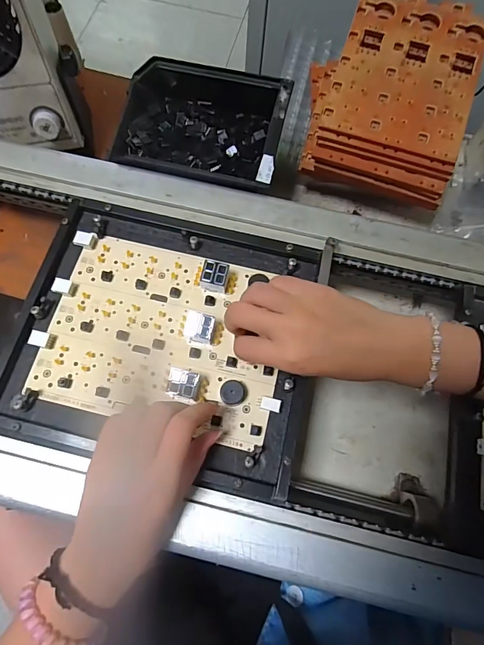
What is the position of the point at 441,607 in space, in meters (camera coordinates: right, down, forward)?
(0.149, 0.212, 0.292)

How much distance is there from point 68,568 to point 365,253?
361 mm

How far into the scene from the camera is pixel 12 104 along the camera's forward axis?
43.5 centimetres

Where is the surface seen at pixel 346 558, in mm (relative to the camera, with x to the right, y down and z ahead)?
(81, 183, 302)

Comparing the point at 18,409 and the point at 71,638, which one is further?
the point at 18,409

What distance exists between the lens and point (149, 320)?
1.194 feet

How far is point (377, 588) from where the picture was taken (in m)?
0.30

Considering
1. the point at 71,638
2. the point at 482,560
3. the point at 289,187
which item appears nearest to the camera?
the point at 71,638

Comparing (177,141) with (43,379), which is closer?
(43,379)

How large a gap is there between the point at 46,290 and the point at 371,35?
1.470 feet

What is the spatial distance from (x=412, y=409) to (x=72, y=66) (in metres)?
0.57

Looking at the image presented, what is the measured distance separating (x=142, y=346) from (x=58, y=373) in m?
0.08

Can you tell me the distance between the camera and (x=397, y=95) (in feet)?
1.35

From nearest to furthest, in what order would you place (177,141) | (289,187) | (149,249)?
(149,249) < (177,141) < (289,187)

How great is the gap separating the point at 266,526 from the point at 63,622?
0.495ft

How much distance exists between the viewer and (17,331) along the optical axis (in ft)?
1.15

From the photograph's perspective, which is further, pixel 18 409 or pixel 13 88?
pixel 13 88

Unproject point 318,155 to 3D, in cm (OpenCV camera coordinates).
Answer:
(8.7, -19.1, 43.2)

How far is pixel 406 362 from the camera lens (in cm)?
27.2

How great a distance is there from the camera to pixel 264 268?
38.5 cm

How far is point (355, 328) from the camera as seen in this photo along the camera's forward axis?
0.901 feet

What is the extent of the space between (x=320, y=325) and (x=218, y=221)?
178 millimetres

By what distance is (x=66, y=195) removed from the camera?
1.316ft
